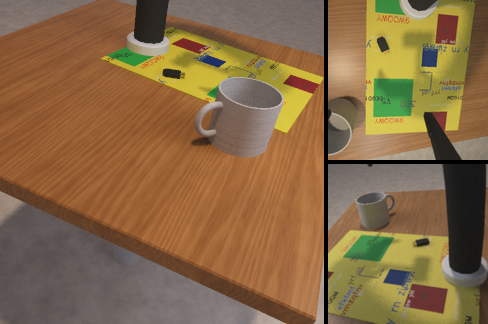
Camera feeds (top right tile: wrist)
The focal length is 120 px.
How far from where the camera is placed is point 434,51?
0.33 m

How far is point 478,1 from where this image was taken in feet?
1.11

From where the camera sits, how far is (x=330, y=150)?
0.774ft

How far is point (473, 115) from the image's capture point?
40.5 centimetres

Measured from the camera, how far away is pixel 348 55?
27.4 cm

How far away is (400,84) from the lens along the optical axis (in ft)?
1.05

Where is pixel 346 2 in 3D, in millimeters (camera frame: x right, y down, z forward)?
(-138, -174, 253)

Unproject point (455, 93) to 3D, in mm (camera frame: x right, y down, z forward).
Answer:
(129, 36, 370)

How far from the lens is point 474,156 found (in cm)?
145.6

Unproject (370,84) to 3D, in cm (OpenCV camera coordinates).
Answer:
(-9.7, 1.0, 29.9)

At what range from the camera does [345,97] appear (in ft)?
0.95

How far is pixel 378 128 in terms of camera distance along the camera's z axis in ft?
1.07
